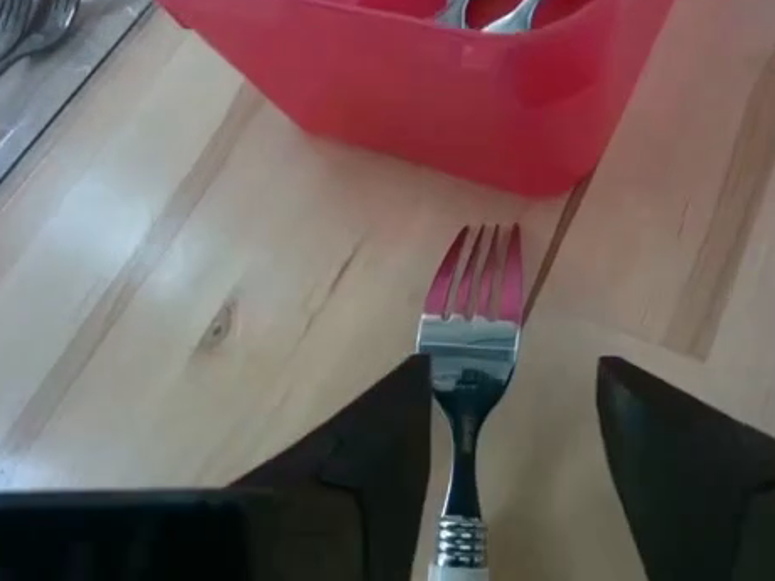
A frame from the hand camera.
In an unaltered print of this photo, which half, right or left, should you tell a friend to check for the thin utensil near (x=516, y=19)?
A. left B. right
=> B
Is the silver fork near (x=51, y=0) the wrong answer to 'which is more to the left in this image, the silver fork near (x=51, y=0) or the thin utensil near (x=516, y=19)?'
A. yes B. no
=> B
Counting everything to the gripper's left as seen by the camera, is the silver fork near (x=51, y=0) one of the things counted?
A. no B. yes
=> B
